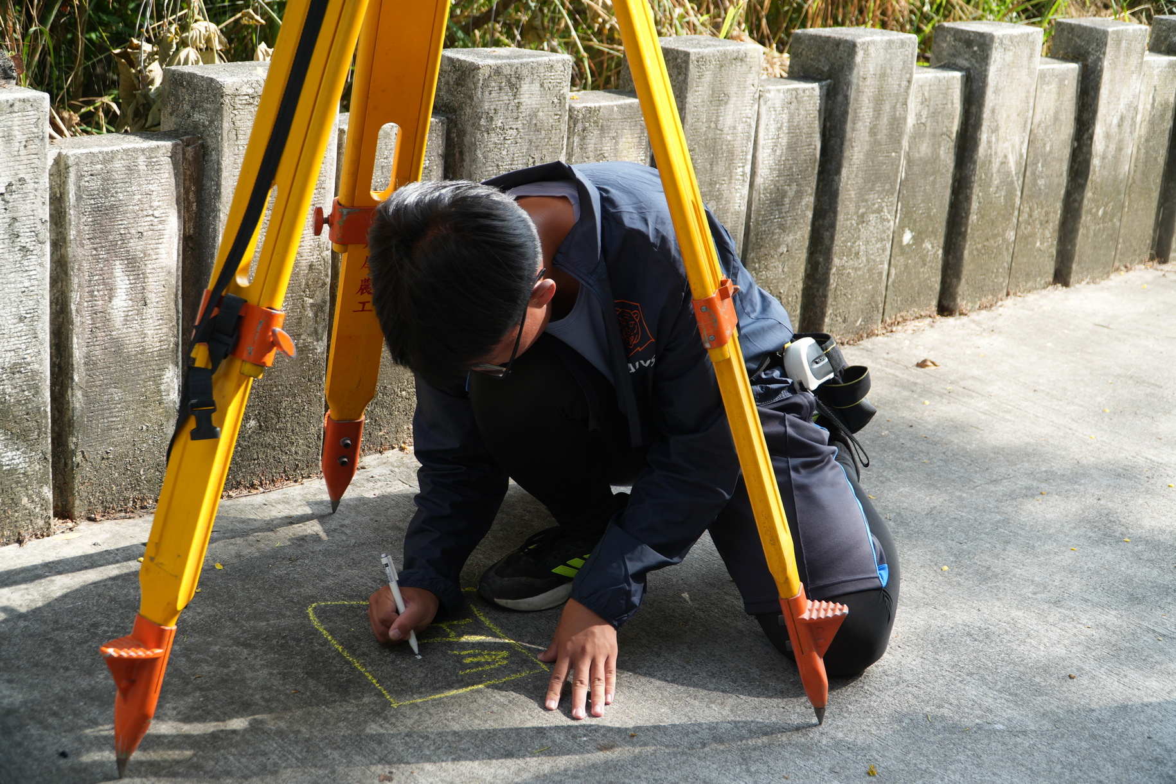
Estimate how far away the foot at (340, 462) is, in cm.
253.9
